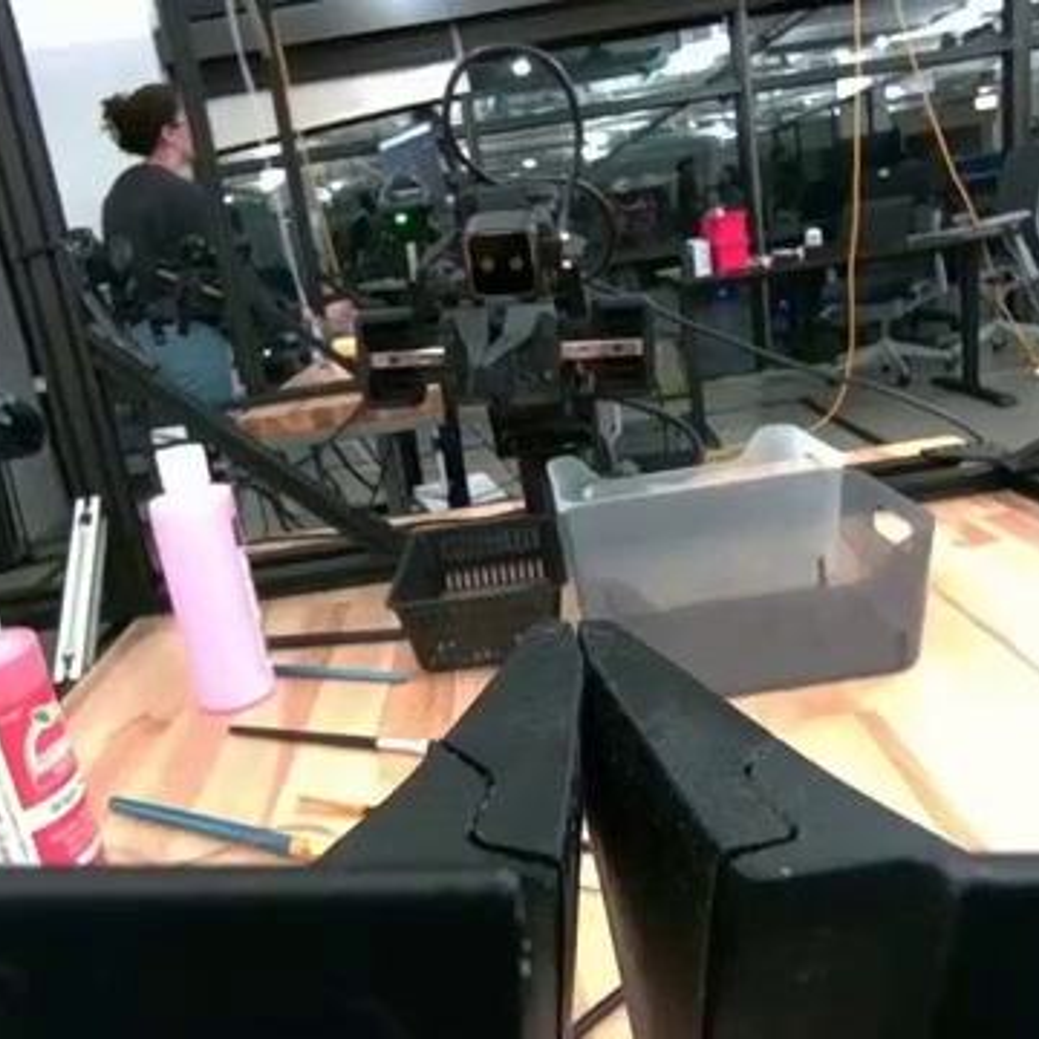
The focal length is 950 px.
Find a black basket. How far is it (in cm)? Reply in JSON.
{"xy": [460, 624], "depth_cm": 58.3}
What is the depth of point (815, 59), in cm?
453.6
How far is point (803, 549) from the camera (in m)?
0.620
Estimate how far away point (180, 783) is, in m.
0.510
